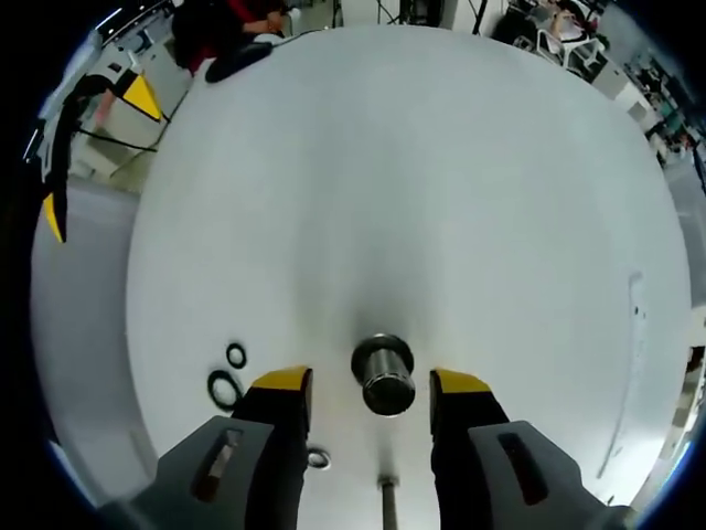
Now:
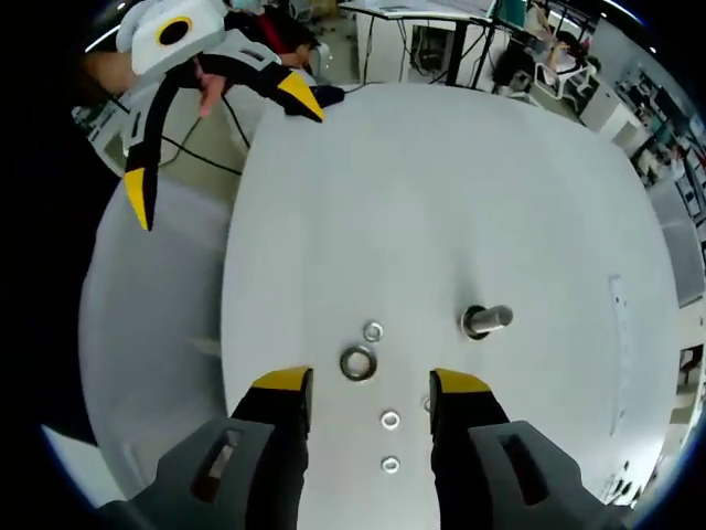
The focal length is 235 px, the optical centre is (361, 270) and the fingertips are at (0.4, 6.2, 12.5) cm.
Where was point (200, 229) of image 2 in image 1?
[110, 225]
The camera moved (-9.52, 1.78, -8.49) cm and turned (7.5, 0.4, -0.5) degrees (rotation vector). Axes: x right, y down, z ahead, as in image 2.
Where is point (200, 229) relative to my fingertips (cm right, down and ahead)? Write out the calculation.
Same point in image 1: (110, 225)
Lens distortion: too large to triangulate
Depth by eye ≈ 24.3 cm
Right of the camera ≈ -20.4 cm
Down from the camera ≈ -5.2 cm
From the fingertips = (right, down, depth) − fingertips = (-20.4, -5.2, 24.3) − (0.4, 6.2, 12.5) = (-20.8, -11.4, 11.8) cm
Would the fingertips close on that exact spot? no
